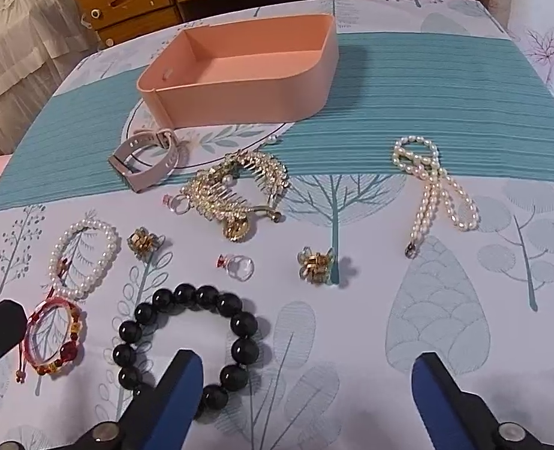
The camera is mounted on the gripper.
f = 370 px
<question>the gold hair comb at <239, 198> vs the tree-print cloth at <470, 336>, which is further away</question>
<answer>Comparing how far the gold hair comb at <239, 198> and the tree-print cloth at <470, 336> are from the camera, the farther is the gold hair comb.</answer>
<question>the smartwatch at <146, 159> vs pixel <33, 352>, which is further away</question>
<answer>Comparing how far the smartwatch at <146, 159> and pixel <33, 352> are from the camera, the farther is the smartwatch at <146, 159>.</answer>
<question>pixel <523, 247> vs pixel <294, 148>, which is further away</question>
<answer>Comparing how far pixel <523, 247> and pixel <294, 148> are from the camera, the farther is pixel <294, 148>.</answer>
<question>pixel <515, 433> vs pixel <88, 171>, which is further away</question>
<answer>Comparing how far pixel <515, 433> and pixel <88, 171> are from the camera, the farther is pixel <88, 171>.</answer>
